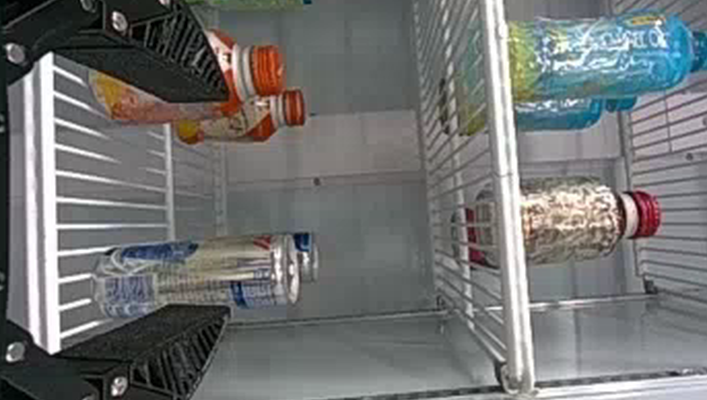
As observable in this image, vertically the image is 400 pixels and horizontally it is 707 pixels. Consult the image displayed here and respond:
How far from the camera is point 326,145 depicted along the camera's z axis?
0.609m

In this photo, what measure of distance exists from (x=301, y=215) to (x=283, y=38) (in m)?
0.247

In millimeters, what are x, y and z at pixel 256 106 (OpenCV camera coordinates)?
(-95, -92, 448)

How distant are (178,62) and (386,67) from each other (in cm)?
50.1

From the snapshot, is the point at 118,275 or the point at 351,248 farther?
the point at 351,248

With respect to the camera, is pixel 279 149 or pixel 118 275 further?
pixel 279 149

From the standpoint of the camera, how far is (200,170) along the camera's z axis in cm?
59.9

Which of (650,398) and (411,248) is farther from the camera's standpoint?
(411,248)

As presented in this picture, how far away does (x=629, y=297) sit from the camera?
0.560 meters

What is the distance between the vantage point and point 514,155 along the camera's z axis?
26.6 cm

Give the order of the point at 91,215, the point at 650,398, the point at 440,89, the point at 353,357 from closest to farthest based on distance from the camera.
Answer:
the point at 650,398
the point at 353,357
the point at 440,89
the point at 91,215

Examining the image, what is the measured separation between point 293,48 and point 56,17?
54.5cm

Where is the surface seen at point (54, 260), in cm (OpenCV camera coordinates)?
(-17.8, 3.6, 27.9)

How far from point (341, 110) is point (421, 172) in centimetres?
13.9

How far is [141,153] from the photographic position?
0.597 metres

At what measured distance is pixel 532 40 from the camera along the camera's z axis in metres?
0.316

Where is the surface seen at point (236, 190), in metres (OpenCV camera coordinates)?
(-0.156, -0.012, 0.611)

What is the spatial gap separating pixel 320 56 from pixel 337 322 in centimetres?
35.7

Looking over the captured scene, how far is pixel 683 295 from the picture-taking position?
1.678ft

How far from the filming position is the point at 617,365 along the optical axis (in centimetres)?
31.9

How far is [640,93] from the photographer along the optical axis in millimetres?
338

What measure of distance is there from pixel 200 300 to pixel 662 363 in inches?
13.48

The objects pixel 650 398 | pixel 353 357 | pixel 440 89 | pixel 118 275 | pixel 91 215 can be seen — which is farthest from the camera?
pixel 91 215
